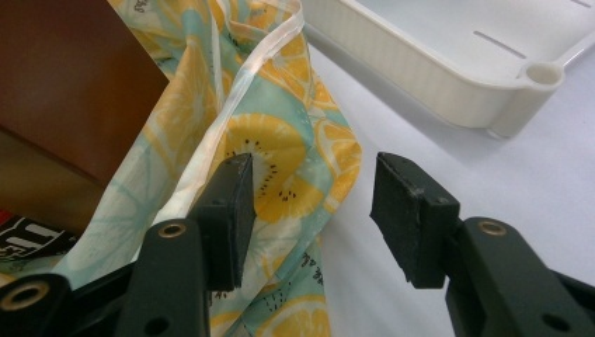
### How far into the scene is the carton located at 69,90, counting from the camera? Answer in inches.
2.9

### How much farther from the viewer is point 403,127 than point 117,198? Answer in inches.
3.6

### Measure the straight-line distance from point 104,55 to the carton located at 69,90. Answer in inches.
0.7

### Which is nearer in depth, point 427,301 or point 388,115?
point 427,301

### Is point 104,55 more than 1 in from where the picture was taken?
yes

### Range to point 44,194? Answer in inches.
3.5

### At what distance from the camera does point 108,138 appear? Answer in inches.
3.3

